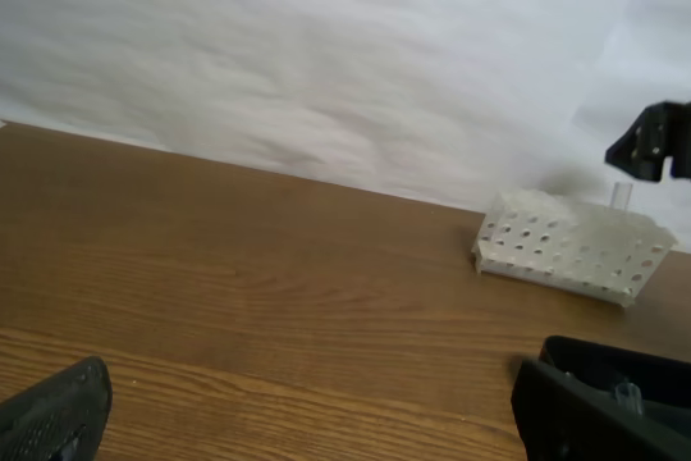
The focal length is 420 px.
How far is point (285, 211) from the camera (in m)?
0.54
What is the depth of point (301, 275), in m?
0.43
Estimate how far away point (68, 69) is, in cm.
59.4
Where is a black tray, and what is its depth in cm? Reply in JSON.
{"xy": [675, 366], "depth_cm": 33.2}
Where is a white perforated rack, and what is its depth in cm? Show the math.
Position in the image: (571, 243)
Edge pixels: (563, 288), (584, 202)
Size in the image = √((584 - 563)² + (288 - 202)²) = 89 px
True size ≈ 10.0 cm
Distance from the camera = focal length × true size / size in the image = 420 × 10.0 / 89 = 47.2 cm
